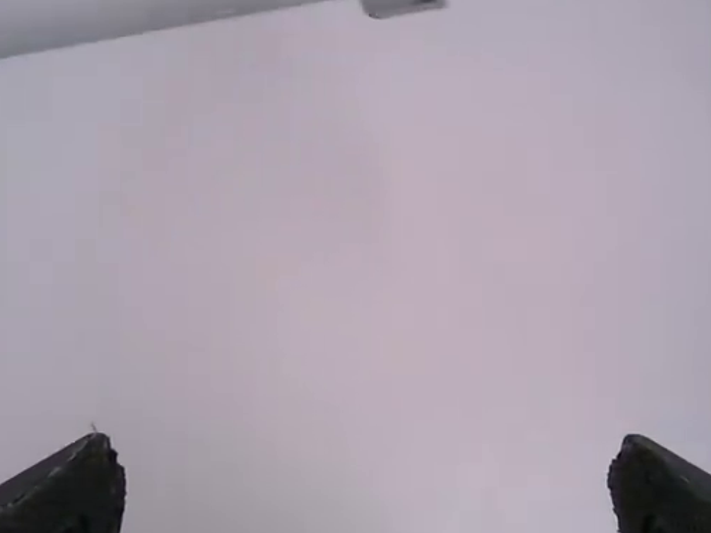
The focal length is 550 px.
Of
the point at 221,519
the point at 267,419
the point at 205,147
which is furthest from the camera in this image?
the point at 205,147

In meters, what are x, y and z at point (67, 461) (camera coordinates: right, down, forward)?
(-0.042, 0.028, 0.080)

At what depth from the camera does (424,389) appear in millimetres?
289

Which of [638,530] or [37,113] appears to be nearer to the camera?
[638,530]

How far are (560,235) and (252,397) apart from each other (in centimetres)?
20.4

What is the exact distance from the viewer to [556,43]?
41.2 cm

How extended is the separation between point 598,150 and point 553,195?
0.172ft

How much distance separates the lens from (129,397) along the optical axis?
28.2 cm

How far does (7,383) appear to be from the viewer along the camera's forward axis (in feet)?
0.930

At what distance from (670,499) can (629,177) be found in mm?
323

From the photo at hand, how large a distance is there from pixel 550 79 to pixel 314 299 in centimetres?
23.9

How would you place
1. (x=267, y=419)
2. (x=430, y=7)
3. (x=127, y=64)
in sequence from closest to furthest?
(x=267, y=419), (x=127, y=64), (x=430, y=7)

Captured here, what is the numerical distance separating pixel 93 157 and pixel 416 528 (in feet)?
0.951

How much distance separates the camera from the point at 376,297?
31.2cm

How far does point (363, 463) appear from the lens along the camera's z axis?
10.67 inches

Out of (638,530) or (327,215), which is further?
(327,215)

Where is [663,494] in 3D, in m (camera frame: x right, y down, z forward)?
(0.044, 0.033, 0.078)

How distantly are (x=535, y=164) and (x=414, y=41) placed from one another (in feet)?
0.439

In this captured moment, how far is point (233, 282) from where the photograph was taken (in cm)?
31.4

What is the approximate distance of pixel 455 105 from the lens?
0.380 meters

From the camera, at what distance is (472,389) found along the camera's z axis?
28.9cm

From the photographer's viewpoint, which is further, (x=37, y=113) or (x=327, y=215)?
(x=37, y=113)

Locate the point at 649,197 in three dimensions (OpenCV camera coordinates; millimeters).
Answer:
(188, -44, 349)
